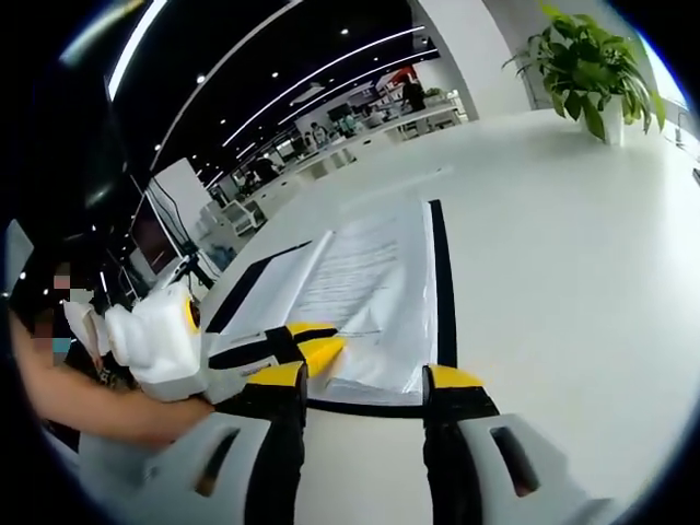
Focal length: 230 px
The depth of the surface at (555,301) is 5.4 inches.
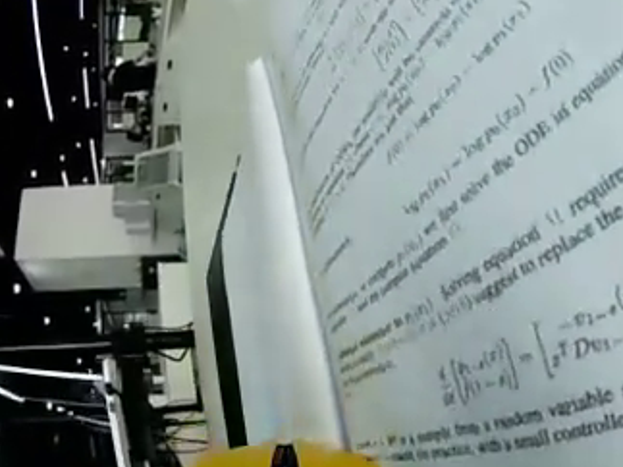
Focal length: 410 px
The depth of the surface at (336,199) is 4.2 inches.
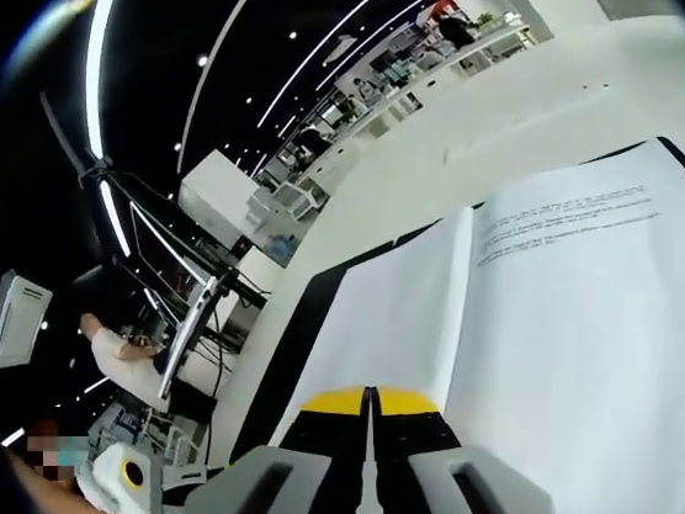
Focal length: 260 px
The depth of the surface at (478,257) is 6.1 inches.
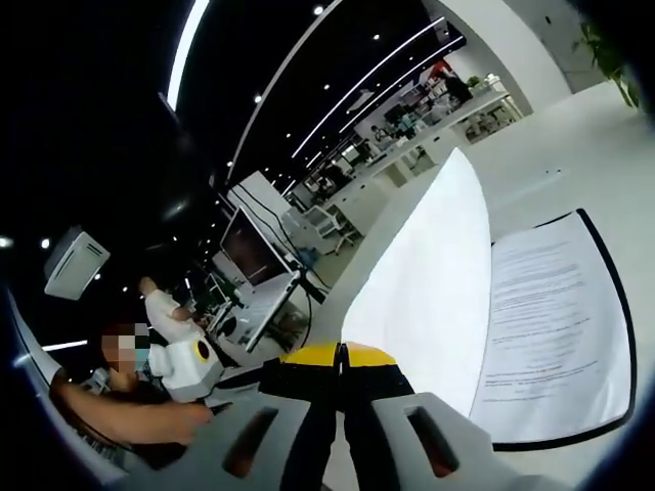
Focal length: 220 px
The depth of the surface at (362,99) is 197.3 inches.
